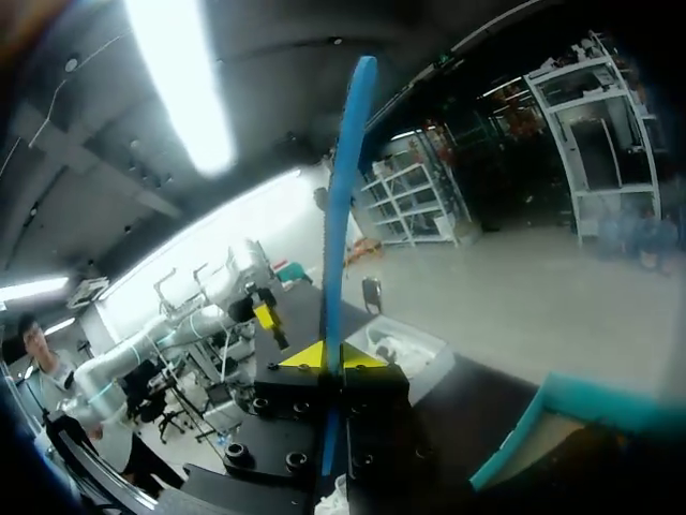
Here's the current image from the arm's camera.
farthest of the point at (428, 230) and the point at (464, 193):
the point at (428, 230)
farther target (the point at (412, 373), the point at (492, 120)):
the point at (492, 120)
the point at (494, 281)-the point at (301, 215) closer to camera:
the point at (494, 281)
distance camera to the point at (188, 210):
13.2 ft
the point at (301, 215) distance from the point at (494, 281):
13.1 ft
